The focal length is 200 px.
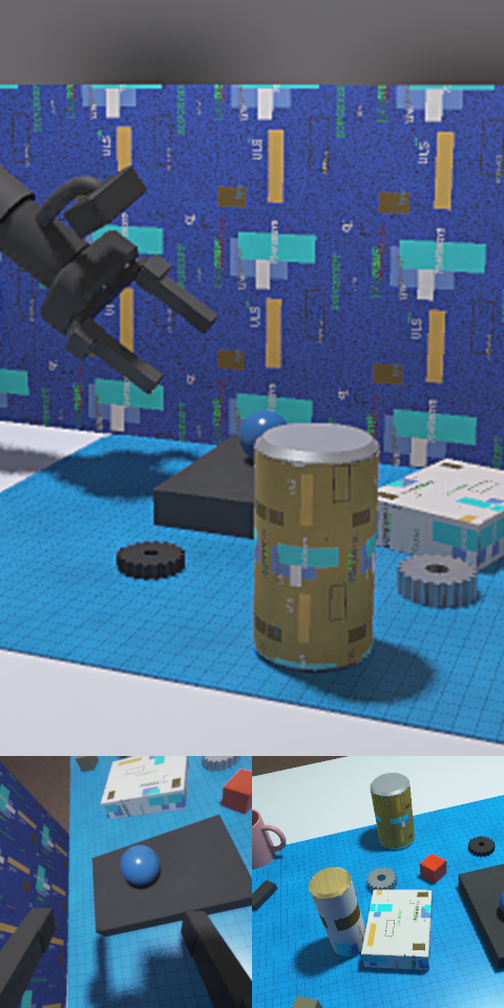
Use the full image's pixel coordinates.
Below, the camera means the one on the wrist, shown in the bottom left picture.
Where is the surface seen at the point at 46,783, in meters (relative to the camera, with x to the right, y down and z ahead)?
(-0.887, -1.098, 2.149)

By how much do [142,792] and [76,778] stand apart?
20.5cm

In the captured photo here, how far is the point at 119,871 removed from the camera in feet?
0.748

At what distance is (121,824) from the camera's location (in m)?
0.299

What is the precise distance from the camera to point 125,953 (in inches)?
8.42

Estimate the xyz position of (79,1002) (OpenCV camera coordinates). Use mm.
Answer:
(-50, 129, 208)

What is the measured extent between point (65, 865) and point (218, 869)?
2.265ft

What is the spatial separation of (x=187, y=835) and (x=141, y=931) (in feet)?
0.386

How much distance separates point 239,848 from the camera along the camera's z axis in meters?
0.220

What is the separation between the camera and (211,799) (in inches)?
10.27

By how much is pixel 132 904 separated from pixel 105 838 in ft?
0.441

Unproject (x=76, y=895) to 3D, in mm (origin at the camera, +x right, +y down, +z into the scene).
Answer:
(-68, 19, 270)

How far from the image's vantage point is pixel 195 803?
0.876 feet

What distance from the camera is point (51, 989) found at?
543 mm

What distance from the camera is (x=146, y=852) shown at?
18.2 cm

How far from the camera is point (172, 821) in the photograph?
0.267 metres

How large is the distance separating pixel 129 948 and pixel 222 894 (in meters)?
0.109
